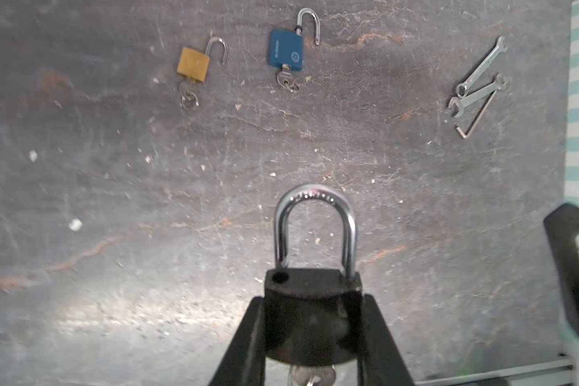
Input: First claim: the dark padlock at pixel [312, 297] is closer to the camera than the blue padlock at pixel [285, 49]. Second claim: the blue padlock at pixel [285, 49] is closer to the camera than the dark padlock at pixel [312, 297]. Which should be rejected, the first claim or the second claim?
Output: The second claim.
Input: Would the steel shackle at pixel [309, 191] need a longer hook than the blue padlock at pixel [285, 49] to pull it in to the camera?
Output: No.
